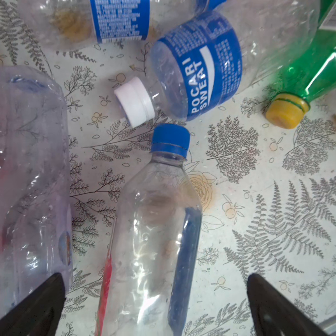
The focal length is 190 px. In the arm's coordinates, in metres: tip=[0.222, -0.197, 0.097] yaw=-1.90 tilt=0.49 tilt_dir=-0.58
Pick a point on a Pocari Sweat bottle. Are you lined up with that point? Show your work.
Pocari Sweat bottle: at (198, 73)
Going straight down, the gripper lands at: (150, 260)
Gap right in the image ≈ 0.034 m
Gap up in the image ≈ 0.115 m
Image right, in the arm's axes = (cos(yaw), sin(yaw)) = (cos(-1.90), sin(-1.90)) = (-0.323, -0.946)
Image up, in the arm's axes = (-sin(yaw), cos(yaw)) = (0.946, -0.323)
Move = gap right × image right + gap up × image up = 0.034 × (-0.323, -0.946) + 0.115 × (0.946, -0.323) = (0.098, -0.069) m
Target = tip + move = (0.222, -0.197) + (0.098, -0.069) = (0.320, -0.266) m
Distance to move = √(0.098² + (-0.069)²) = 0.120 m
Lined up (within 0.02 m)? 0.120 ≥ 0.02, so no
